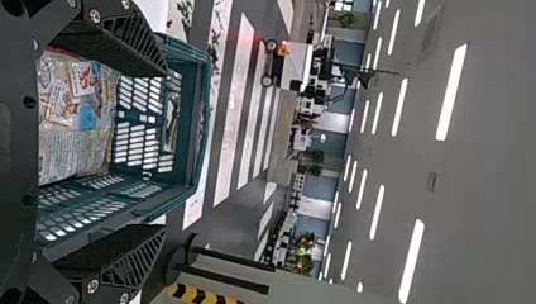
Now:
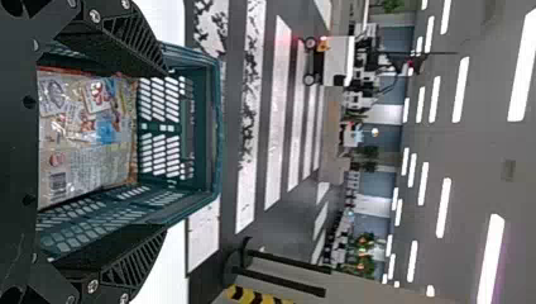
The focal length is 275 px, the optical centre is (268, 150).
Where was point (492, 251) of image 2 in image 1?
[413, 252]
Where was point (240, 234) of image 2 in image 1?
[187, 231]
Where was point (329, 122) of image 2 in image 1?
[281, 124]
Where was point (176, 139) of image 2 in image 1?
[156, 131]
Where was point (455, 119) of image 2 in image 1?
[393, 133]
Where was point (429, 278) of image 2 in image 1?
[359, 275]
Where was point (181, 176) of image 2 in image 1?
[158, 169]
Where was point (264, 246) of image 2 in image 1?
[210, 243]
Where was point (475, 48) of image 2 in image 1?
[414, 73]
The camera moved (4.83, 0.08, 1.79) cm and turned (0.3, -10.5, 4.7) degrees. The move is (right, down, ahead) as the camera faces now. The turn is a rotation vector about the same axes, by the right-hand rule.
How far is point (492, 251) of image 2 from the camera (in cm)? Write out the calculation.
Same point in image 1: (413, 252)
Lens distortion: small
Corrected for the turn = (413, 252) rotated by (-0.3, 10.5, -4.7) degrees = (495, 251)
Disparity in x = 495 - 492 = 3 px, too small to triangulate
Depth ≈ 333.8 cm
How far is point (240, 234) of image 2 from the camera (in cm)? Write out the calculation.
Same point in image 1: (187, 231)
Lens distortion: small
Corrected for the turn = (187, 231) rotated by (-0.3, 10.5, -4.7) degrees = (246, 234)
Disparity in x = 246 - 240 = 6 px, too small to triangulate
Depth ≈ 271.0 cm
